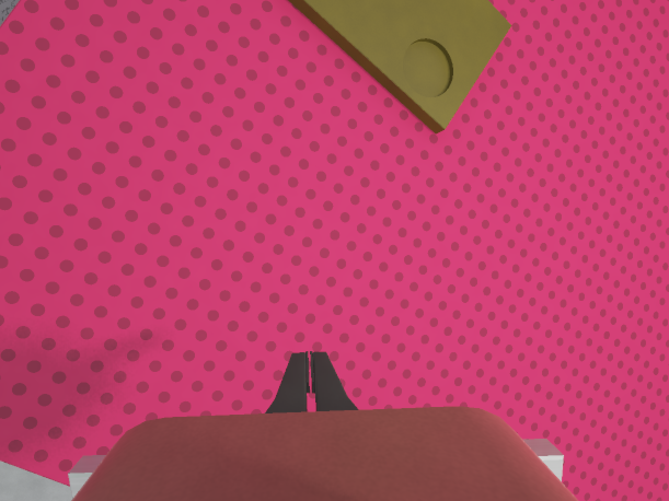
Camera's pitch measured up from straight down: 20 deg
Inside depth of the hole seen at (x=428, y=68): 4 millimeters
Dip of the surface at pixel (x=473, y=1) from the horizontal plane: 0 deg
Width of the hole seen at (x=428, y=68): 43 millimeters
